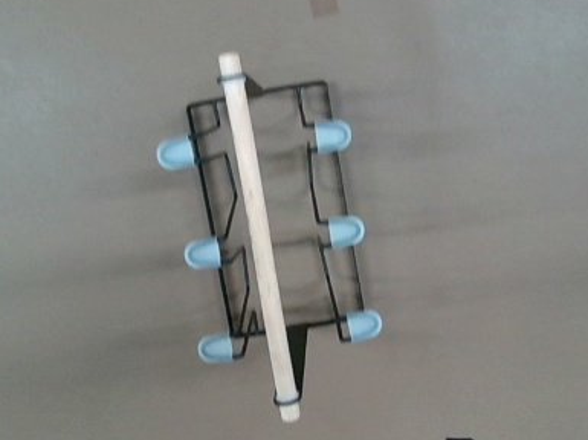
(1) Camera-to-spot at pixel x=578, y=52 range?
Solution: roughly 528 millimeters
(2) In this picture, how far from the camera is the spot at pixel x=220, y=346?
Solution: roughly 528 millimeters
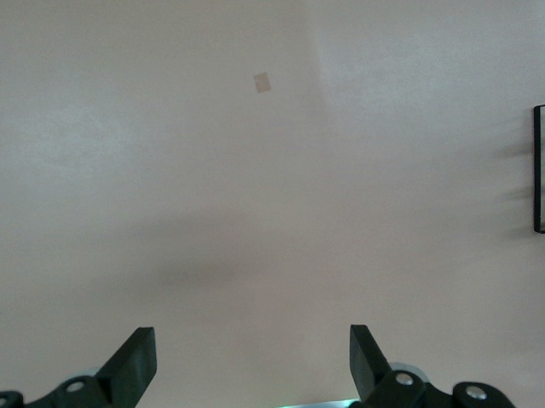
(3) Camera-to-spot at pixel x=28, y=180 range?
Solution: roughly 597 millimeters
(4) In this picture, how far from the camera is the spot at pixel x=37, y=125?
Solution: roughly 577 millimeters
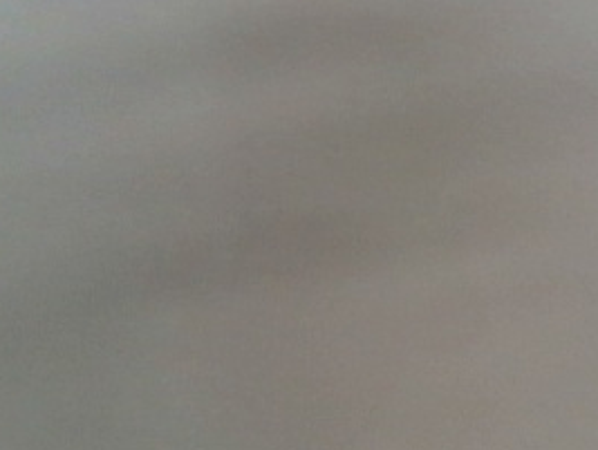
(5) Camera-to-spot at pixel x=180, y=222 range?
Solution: roughly 492 millimeters
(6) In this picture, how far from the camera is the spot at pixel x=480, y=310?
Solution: roughly 478 millimeters
